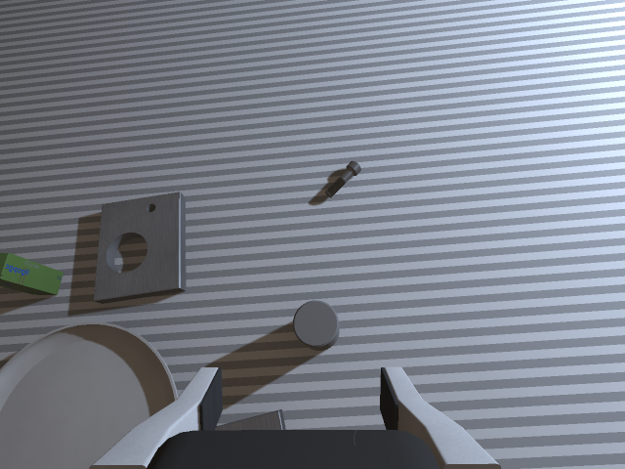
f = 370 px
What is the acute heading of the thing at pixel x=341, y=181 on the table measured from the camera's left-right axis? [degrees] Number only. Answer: 48
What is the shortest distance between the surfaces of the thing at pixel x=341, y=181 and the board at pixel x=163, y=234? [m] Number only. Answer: 0.127
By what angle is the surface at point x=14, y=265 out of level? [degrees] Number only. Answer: 90
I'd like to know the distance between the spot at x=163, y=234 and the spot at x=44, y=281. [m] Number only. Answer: 0.101
